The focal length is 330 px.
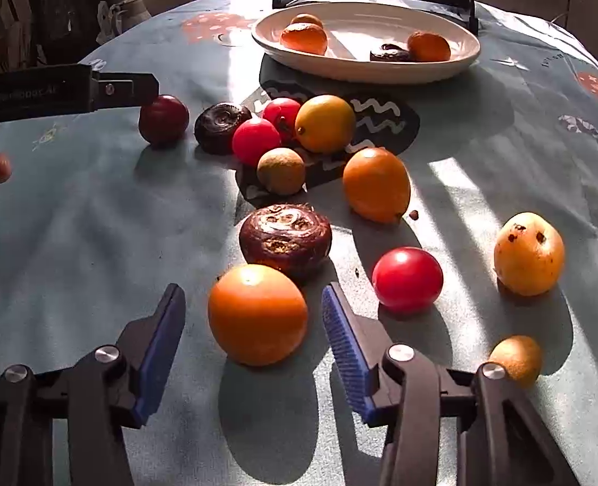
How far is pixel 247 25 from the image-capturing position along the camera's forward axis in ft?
1.32

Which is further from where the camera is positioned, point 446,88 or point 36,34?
point 36,34

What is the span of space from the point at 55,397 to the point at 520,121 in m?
0.34

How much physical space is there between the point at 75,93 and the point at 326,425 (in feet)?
0.53

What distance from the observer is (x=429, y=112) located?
0.24m

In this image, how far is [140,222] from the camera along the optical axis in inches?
7.14

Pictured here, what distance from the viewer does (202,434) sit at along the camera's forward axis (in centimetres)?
11.0

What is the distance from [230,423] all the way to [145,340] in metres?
0.06

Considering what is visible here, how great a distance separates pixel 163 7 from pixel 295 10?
1.24m

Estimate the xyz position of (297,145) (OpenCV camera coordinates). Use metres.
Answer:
(0.000, -0.066, 0.214)

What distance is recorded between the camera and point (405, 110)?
23.8 centimetres

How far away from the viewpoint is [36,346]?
122 mm

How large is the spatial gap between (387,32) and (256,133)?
11.35 inches

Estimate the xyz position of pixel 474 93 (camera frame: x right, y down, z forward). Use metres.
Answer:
(0.173, -0.134, 0.257)

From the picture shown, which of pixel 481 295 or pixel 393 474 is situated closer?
pixel 393 474

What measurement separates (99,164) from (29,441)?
23.1cm

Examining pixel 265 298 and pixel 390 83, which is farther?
pixel 390 83

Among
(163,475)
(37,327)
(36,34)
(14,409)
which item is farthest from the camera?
(36,34)

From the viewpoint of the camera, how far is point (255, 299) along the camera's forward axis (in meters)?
0.11

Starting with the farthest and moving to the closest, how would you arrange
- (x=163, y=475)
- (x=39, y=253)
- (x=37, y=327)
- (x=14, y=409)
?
1. (x=39, y=253)
2. (x=37, y=327)
3. (x=163, y=475)
4. (x=14, y=409)

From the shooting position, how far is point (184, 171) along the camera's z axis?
0.21 metres

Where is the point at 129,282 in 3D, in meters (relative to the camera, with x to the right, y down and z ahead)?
(-0.088, 0.023, 0.155)

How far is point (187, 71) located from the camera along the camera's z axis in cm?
30.8
